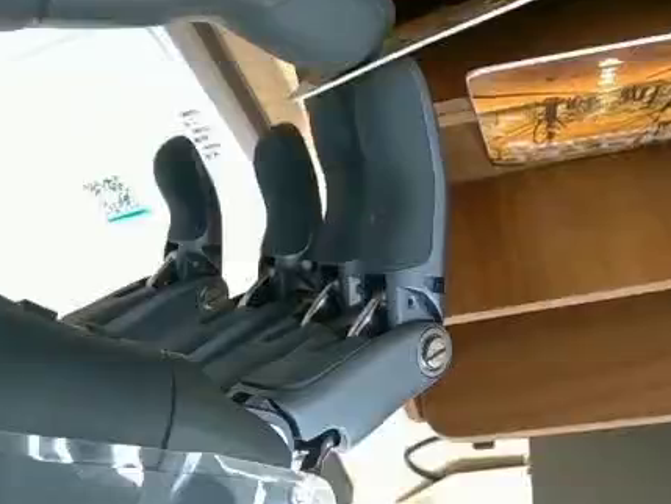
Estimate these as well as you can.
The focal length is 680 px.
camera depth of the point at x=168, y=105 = 249 millimetres
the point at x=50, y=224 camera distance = 308 millimetres
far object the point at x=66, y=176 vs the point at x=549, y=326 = The point at x=66, y=176
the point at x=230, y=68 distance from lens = 261 millimetres
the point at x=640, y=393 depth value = 174 millimetres
